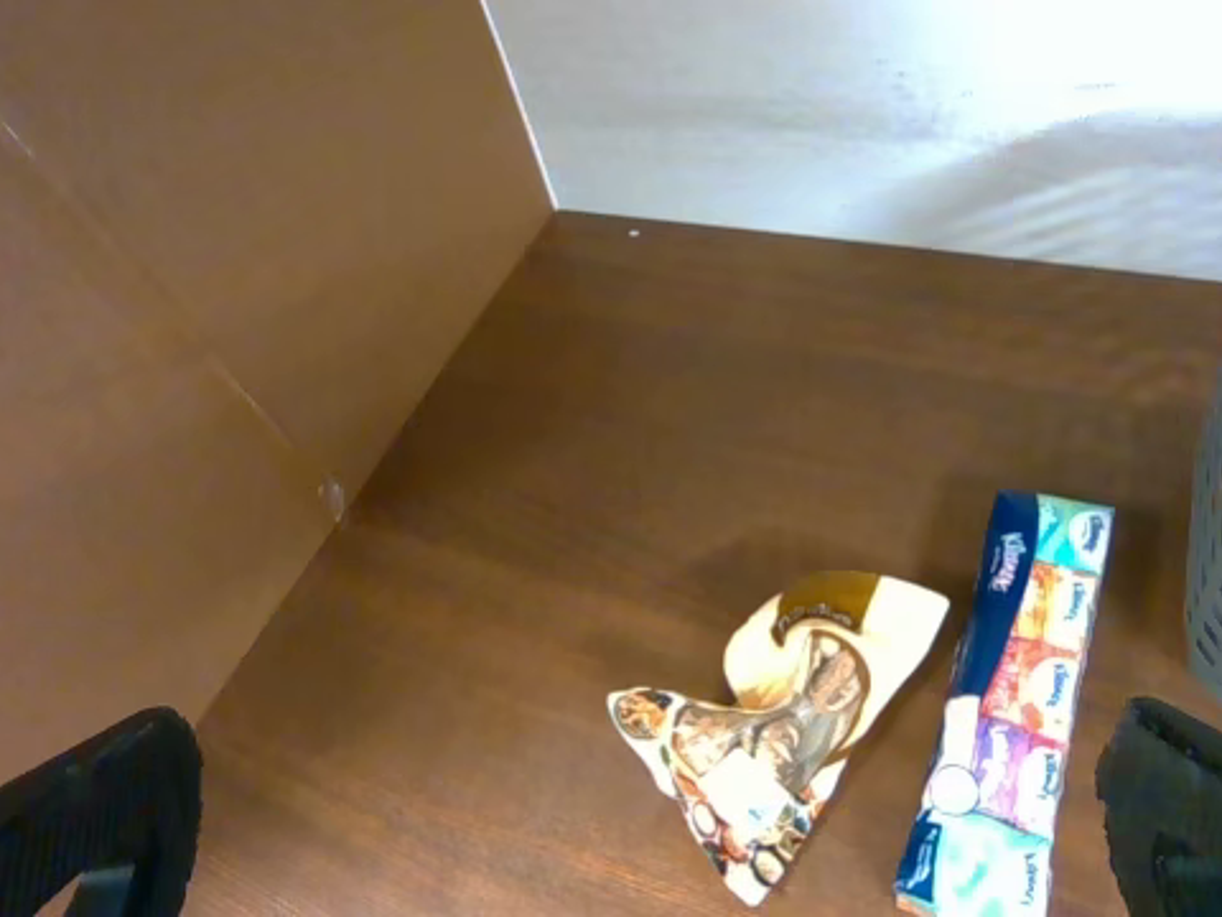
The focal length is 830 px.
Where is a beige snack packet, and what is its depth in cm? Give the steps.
Pixel: (826, 650)
Opposite edges: (678, 803), (943, 617)
Size in the image = sqrt((943 - 678)^2 + (803 - 617)^2) = 324 px
Real size: about 19.8 cm
Distance = focal length * real size / size in the image = 830 * 19.8 / 324 = 50.7 cm
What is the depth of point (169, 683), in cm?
58.5
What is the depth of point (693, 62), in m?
0.722
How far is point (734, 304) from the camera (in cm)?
78.5
